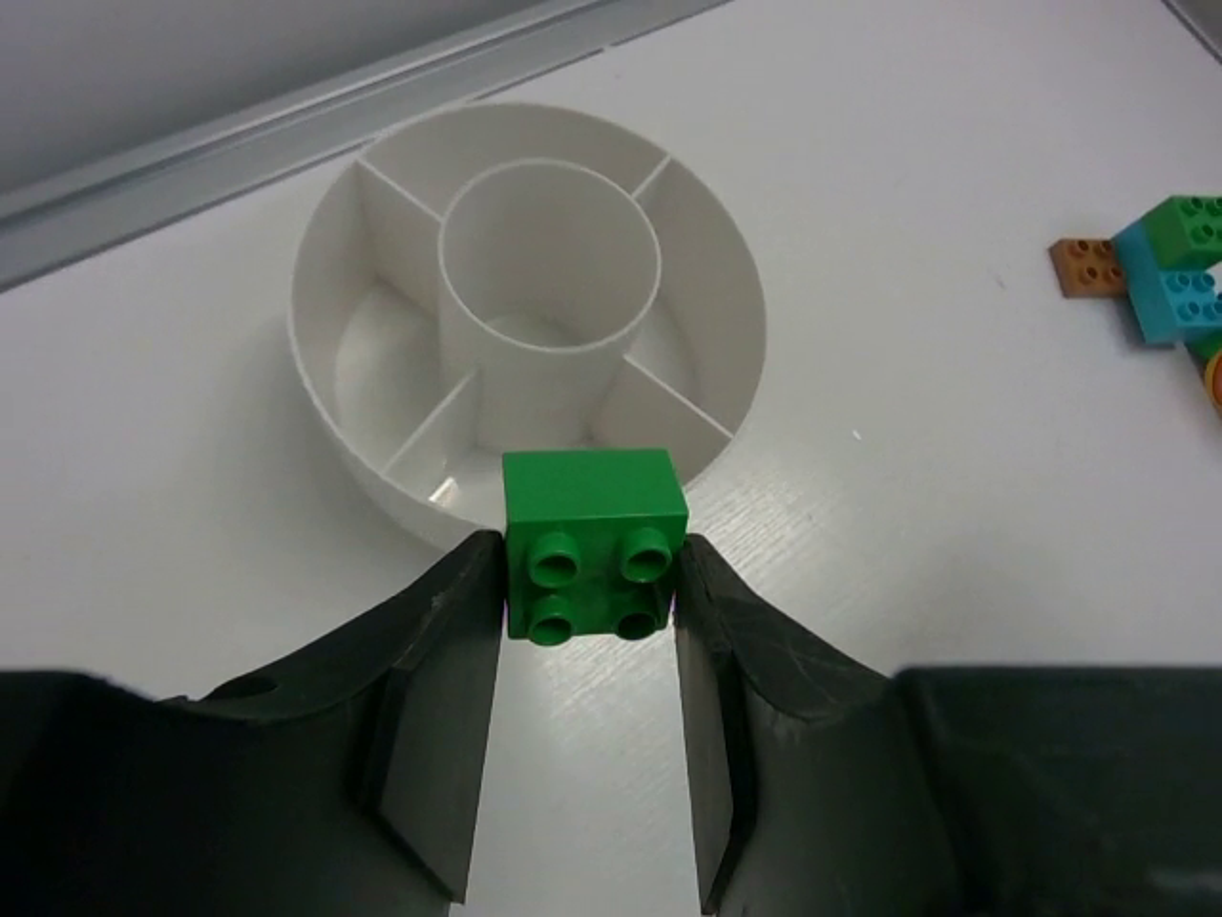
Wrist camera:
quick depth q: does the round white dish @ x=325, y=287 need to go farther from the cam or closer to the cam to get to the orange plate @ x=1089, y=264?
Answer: Farther.
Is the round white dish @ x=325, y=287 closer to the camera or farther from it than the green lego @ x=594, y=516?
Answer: Farther.
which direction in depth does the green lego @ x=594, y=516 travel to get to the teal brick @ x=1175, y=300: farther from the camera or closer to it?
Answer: Farther.
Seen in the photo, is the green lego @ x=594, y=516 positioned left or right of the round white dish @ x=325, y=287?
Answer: Right.
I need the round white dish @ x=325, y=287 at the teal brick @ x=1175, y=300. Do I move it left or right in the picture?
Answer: Right.
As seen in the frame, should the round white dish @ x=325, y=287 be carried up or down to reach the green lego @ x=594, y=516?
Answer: Down.
